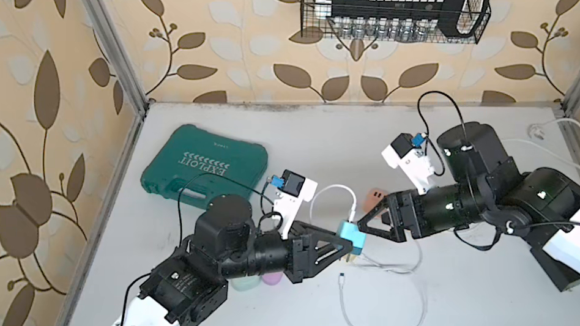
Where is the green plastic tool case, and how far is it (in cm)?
(193, 166), 104.0 cm
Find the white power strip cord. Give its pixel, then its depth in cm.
(536, 131), 113.1 cm
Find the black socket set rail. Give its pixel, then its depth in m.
(352, 16), 0.869 m
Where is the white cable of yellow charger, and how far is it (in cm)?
(421, 281), 91.6 cm
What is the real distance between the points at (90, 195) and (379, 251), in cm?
67.3
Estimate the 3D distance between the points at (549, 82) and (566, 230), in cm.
85.9
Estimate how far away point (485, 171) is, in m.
0.528
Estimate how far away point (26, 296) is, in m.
0.818
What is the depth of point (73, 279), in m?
0.968
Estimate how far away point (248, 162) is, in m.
1.067
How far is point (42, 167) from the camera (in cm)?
86.4
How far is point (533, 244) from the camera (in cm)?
50.1
